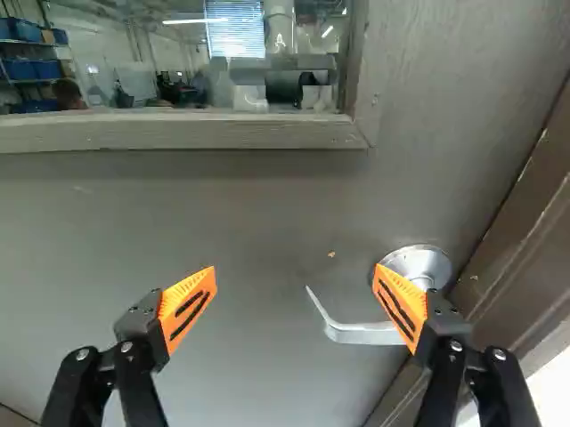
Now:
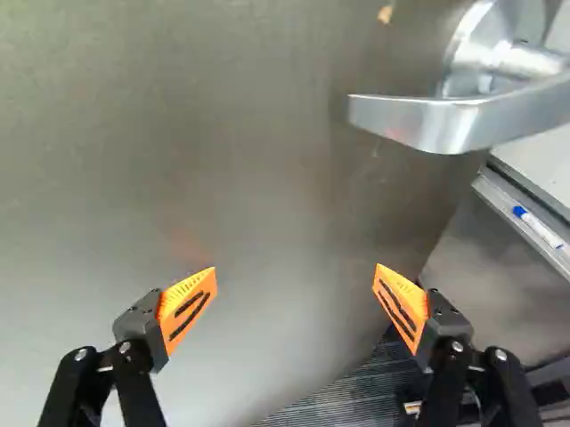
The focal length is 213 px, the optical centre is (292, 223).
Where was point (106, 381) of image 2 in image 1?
on the gripper
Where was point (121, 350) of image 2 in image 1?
on the gripper
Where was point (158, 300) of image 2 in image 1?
on the gripper
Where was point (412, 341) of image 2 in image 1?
on the gripper
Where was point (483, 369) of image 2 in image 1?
on the gripper
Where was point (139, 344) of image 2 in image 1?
on the gripper
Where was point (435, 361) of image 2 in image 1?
on the gripper
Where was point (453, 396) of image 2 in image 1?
on the gripper
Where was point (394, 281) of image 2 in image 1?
on the gripper
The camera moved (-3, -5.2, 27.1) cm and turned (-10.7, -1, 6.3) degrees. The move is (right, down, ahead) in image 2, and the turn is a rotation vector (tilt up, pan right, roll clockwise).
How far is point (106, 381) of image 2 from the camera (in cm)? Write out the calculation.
Same point in image 1: it moves with the camera, so can't triangulate
Depth ~ 10.5 cm
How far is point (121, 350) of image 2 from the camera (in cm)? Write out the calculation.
Same point in image 1: it moves with the camera, so can't triangulate
Depth ~ 10.0 cm
